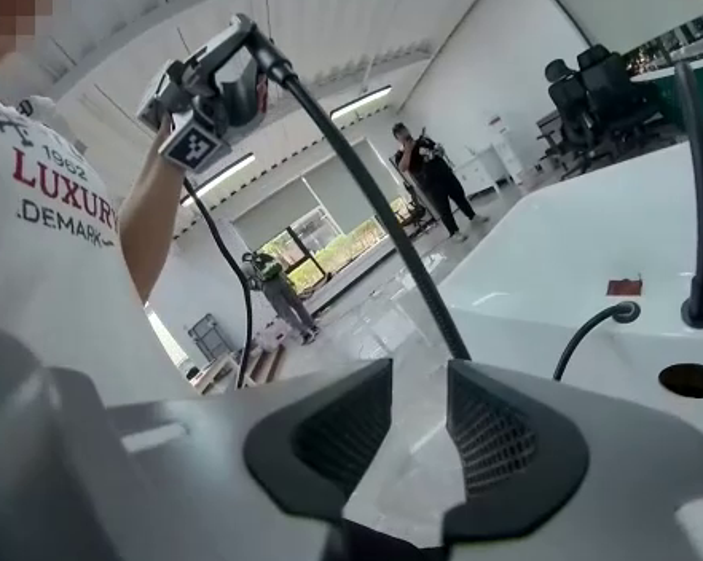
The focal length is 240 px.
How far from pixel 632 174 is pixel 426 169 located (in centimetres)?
234.0

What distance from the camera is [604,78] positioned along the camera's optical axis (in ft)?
2.77

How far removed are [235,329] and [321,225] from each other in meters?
2.65

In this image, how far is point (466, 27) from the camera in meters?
2.02

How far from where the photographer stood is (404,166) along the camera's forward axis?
2.59 meters

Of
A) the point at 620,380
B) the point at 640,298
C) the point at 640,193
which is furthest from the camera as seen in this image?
the point at 640,193

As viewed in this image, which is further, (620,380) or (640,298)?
(620,380)

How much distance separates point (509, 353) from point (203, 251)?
17.132ft

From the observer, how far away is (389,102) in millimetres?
4139

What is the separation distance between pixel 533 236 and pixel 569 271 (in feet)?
0.73

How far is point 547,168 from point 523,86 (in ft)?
4.07

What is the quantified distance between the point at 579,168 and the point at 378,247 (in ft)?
12.84

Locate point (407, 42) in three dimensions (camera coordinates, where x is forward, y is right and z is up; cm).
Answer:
(244.3, 57.8, 347.0)

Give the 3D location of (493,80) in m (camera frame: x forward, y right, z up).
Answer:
(2.326, 1.904, 2.926)

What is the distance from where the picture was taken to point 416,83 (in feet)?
11.60

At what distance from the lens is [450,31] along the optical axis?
218.8 centimetres

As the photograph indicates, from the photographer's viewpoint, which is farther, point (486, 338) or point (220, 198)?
point (220, 198)

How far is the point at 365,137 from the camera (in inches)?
173.38

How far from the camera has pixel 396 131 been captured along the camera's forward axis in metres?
2.55

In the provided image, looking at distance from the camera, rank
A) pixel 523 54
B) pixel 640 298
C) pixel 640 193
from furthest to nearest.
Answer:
pixel 523 54 → pixel 640 193 → pixel 640 298

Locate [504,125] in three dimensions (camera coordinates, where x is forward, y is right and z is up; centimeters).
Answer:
(260.1, 218.1, 232.5)

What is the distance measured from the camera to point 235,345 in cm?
480.7
